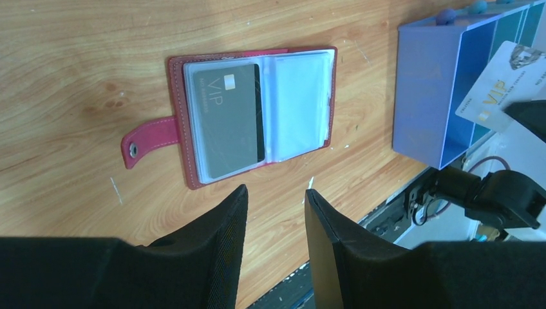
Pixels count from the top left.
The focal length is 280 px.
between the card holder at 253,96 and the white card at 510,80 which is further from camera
From the camera's viewpoint, the farther of the card holder at 253,96 and the white card at 510,80 is the white card.
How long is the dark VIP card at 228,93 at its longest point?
The estimate for the length of the dark VIP card at 228,93 is 3.3 in.
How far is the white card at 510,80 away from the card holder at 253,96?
The card holder at 253,96 lies at a distance from the white card at 510,80 of about 10.5 in.
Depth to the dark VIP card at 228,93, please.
Looking through the camera, the dark VIP card at 228,93 is about 8.3 in away.
